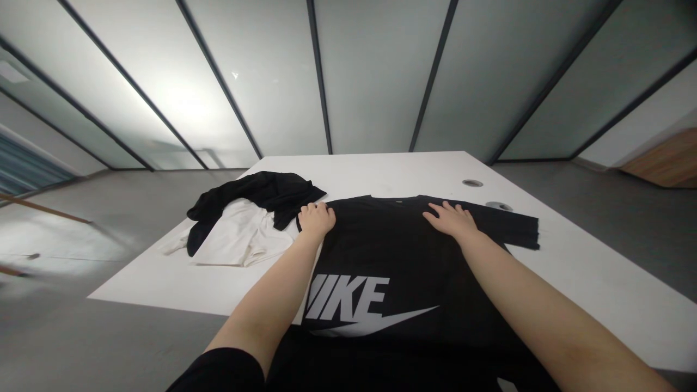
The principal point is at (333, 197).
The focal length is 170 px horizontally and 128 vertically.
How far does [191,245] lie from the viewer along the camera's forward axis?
492 millimetres

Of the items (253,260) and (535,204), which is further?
(535,204)

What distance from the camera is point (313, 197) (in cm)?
65.7

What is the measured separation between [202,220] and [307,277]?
42.6cm

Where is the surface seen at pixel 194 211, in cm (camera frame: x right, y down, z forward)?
(-46.4, 6.2, 56.5)

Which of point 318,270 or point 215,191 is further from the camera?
point 215,191

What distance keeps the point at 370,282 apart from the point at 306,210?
0.294 m

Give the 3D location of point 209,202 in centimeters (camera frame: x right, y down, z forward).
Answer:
(-40.9, 2.4, 55.6)

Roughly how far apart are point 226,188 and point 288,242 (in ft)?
1.229

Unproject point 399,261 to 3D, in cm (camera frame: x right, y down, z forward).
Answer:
(15.9, 20.7, 40.9)

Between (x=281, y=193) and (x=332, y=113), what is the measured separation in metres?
1.703

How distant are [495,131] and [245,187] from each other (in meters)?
2.757

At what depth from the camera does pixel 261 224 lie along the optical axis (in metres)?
0.551

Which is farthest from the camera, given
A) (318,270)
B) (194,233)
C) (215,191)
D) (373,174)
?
(373,174)

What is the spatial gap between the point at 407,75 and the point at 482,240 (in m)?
2.106

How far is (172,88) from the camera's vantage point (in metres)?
1.825

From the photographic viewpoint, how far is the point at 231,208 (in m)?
0.575

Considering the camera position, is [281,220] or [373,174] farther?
[373,174]

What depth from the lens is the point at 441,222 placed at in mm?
476

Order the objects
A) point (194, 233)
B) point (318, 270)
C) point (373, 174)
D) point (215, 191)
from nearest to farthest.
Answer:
point (318, 270) → point (194, 233) → point (215, 191) → point (373, 174)

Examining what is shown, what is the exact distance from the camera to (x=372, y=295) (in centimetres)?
35.1

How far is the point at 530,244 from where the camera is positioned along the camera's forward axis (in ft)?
1.410

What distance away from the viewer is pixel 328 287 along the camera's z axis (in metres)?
0.372
